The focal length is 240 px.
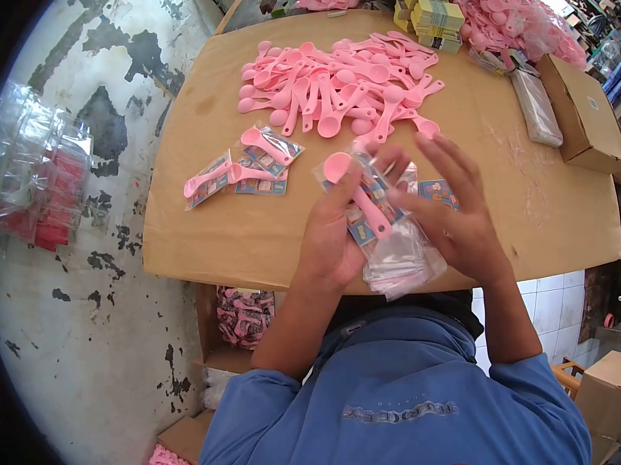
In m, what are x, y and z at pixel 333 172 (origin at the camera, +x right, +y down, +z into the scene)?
(0.026, -0.069, 0.269)

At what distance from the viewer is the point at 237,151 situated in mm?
393

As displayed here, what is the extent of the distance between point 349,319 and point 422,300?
15.8 centimetres

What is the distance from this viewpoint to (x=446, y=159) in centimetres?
18.4

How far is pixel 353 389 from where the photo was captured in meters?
0.237

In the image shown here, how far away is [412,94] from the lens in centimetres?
32.8

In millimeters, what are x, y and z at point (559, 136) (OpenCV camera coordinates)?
(488, -195, 245)

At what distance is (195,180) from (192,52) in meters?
1.286

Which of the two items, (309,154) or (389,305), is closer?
(309,154)

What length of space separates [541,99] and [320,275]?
1.883 ft

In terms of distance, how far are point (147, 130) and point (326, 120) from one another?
1001mm

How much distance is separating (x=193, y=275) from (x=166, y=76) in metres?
1.156

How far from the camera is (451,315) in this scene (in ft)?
1.427

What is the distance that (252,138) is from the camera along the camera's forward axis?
0.390 metres

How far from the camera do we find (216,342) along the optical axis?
103.0 cm

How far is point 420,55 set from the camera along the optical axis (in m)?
0.351

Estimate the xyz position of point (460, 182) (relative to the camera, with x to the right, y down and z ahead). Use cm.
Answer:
(13.8, -4.6, 18.6)

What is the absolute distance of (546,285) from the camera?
36.69 inches

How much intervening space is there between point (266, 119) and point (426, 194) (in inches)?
12.05
